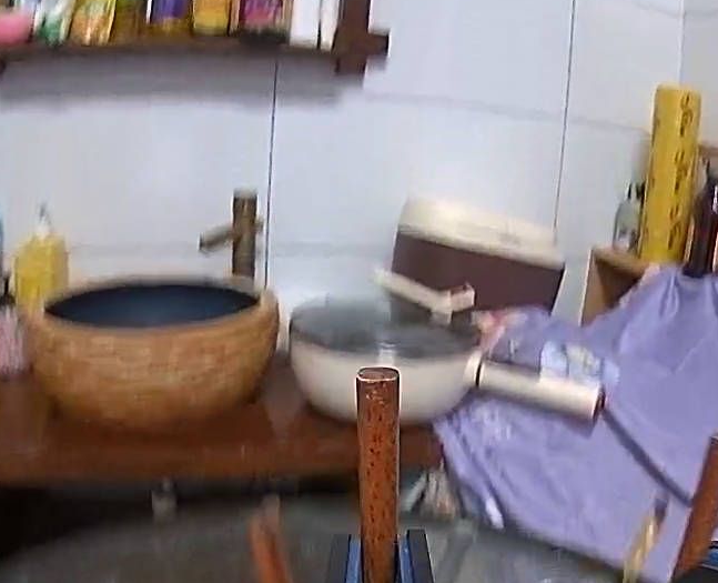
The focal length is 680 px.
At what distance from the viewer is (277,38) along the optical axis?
1101 millimetres

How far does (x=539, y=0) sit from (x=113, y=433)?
3.747 ft

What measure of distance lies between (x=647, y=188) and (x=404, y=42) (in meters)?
0.562

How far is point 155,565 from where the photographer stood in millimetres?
599

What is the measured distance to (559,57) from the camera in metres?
1.326

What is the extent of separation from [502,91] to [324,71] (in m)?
0.359

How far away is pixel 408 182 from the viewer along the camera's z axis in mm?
1317

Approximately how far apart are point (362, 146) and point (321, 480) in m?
0.657

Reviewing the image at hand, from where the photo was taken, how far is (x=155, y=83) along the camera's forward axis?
1.170 m

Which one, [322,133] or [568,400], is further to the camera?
[322,133]

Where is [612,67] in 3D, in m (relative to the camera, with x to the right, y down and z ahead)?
(0.540, -0.500, 1.356)

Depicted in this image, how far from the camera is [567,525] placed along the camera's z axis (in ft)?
2.758

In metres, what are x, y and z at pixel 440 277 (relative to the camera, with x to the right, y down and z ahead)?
(0.132, -0.024, 1.114)

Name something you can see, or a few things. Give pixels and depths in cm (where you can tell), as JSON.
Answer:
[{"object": "white pot", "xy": [384, 362]}, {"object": "woven basin", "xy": [157, 351], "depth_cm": 83.6}, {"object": "brown wooden chopstick", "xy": [378, 473], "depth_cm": 11.6}]

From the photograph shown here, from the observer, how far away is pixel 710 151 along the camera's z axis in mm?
1199

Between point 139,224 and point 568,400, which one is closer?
point 568,400

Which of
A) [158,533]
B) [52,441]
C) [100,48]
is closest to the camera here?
[158,533]

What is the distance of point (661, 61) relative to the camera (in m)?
1.378
